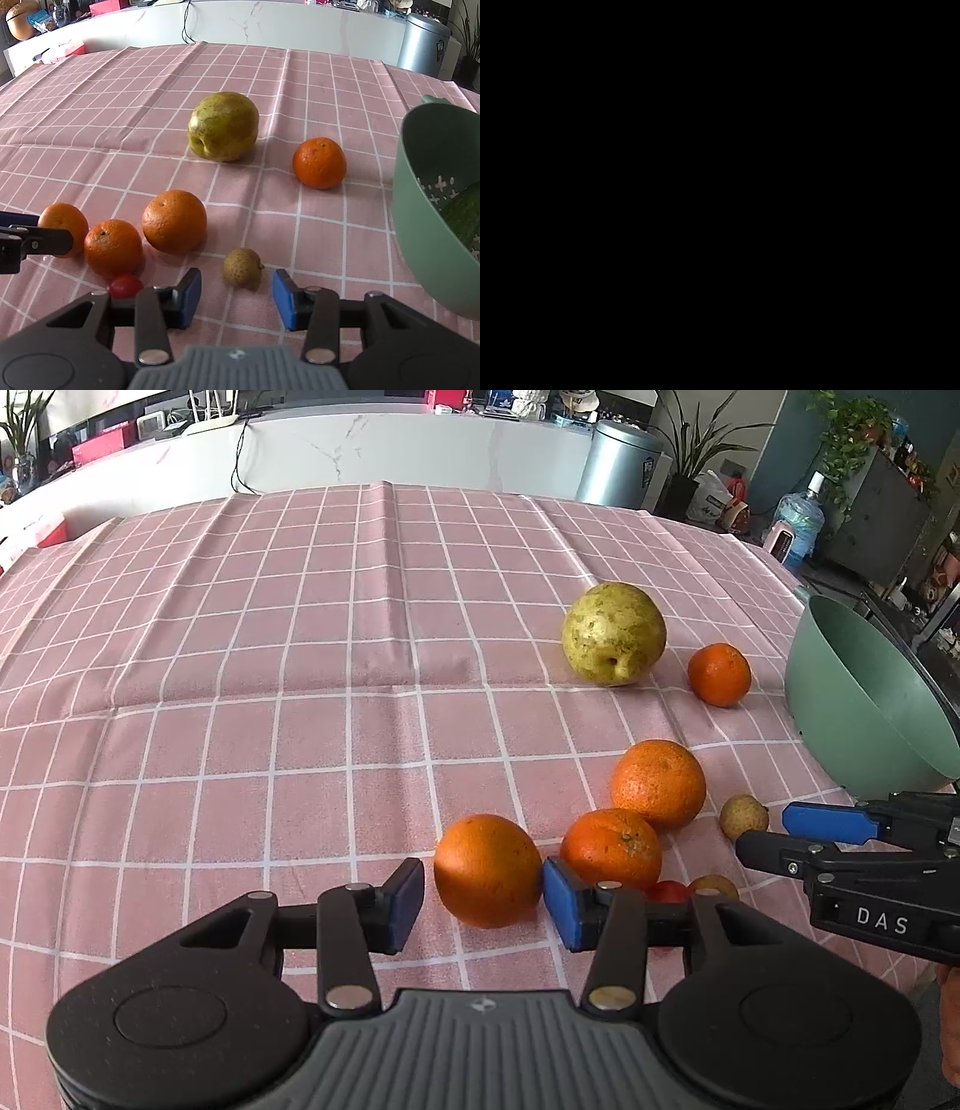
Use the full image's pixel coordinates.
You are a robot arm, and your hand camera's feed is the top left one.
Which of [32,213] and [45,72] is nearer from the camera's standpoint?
[32,213]

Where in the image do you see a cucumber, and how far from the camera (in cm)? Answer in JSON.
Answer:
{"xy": [470, 210], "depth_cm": 17.2}

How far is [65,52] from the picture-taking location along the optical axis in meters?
1.474

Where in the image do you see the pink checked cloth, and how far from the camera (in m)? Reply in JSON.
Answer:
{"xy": [129, 111], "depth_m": 0.342}

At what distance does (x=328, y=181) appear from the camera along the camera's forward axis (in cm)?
22.8

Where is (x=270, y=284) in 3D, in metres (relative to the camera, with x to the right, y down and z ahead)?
(0.021, 0.061, 0.187)

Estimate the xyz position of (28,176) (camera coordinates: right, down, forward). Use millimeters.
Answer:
(-257, -26, 275)

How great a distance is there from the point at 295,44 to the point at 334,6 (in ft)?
1.121

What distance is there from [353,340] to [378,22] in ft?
5.540

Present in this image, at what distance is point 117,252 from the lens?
0.173 m

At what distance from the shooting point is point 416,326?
0.062m

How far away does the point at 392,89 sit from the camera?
375mm

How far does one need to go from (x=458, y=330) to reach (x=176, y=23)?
5.997 feet

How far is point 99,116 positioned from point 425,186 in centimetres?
40.1

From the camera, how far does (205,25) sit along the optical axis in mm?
1463

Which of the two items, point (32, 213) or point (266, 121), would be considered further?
point (266, 121)

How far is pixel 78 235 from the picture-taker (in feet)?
0.646

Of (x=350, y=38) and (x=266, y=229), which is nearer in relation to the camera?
(x=266, y=229)

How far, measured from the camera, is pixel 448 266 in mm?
122
